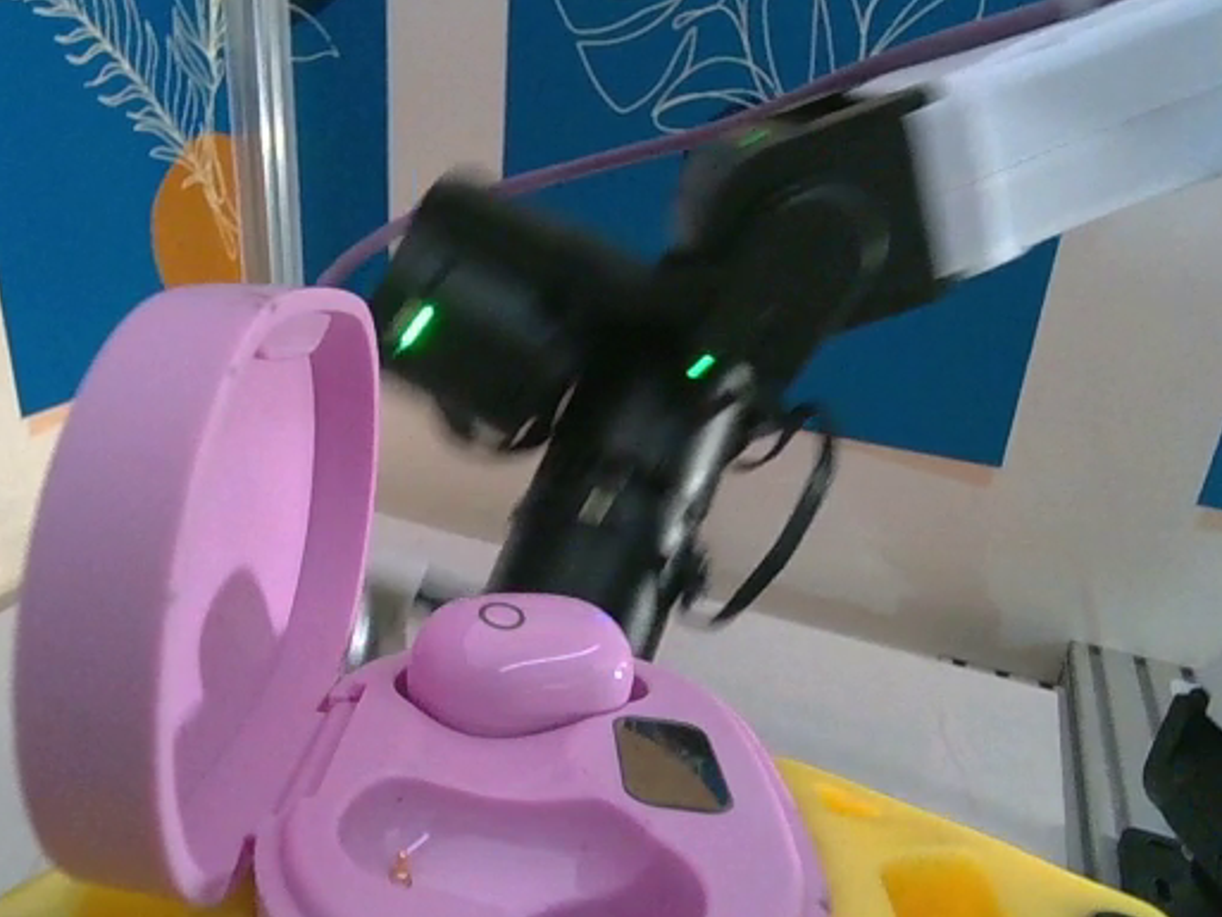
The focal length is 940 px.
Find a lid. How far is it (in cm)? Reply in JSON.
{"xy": [217, 675], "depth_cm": 7.7}
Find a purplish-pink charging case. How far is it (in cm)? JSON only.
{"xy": [603, 877], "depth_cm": 6.7}
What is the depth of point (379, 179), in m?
0.831
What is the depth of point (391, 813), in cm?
7.0
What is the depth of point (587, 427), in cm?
28.5
